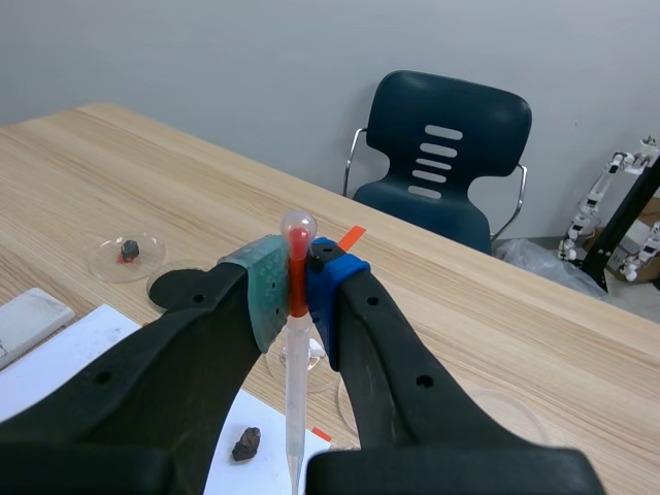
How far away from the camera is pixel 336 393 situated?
16.43 inches

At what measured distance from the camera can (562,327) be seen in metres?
0.537

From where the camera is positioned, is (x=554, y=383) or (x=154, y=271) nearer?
(x=554, y=383)

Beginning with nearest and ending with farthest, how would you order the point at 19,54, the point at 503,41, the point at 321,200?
the point at 321,200
the point at 19,54
the point at 503,41

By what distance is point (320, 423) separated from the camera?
0.391 meters

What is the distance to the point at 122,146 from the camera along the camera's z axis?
740 mm

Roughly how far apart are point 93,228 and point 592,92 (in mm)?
1520

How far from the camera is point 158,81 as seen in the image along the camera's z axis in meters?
1.123

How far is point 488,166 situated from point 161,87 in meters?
0.970

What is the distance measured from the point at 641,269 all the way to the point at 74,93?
7.212 feet

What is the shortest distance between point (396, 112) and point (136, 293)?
0.900 m

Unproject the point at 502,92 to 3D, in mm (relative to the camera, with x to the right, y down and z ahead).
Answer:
(458, -421, 1103)

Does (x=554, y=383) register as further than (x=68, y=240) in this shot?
No

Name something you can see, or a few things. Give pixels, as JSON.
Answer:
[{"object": "pipette", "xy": [296, 341]}]

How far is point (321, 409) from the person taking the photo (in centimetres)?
40.2

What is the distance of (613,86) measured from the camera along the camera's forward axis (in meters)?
1.339

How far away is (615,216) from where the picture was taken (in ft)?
5.358

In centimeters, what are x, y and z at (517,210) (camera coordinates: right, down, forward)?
(51.9, -9.8, 115.3)
